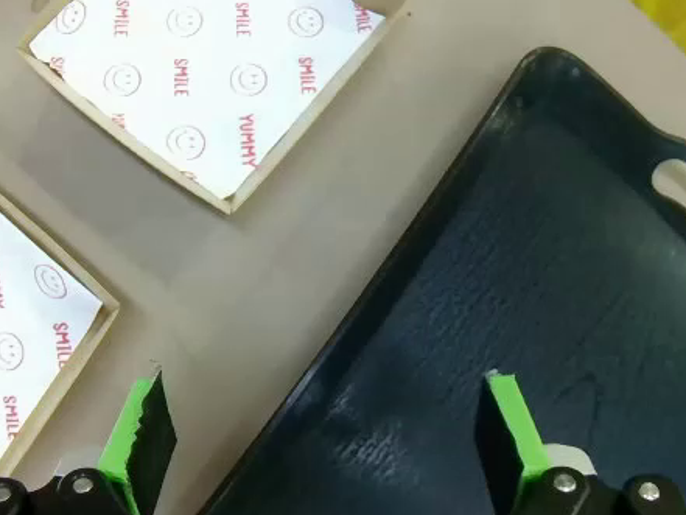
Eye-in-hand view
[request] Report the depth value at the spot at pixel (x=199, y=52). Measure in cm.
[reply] Somewhere near 25.9 cm.
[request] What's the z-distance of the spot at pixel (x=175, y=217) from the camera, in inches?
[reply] Roughly 9.8 in.
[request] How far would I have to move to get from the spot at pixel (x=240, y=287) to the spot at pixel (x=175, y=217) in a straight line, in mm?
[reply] About 44 mm, straight-line.
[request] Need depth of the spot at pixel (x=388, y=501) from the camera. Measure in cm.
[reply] Approximately 24.5 cm.
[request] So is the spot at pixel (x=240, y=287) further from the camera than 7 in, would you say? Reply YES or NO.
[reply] YES
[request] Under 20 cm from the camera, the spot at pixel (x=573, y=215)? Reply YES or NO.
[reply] NO
